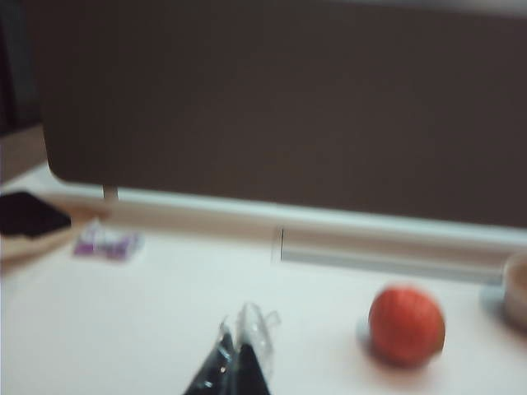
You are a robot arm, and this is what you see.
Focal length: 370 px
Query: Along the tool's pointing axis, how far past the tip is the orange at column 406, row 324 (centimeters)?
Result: 18.9 cm.
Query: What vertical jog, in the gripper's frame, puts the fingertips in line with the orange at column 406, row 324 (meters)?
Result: Down 0.197 m.
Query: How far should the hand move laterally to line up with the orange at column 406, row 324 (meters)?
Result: Right 0.136 m.
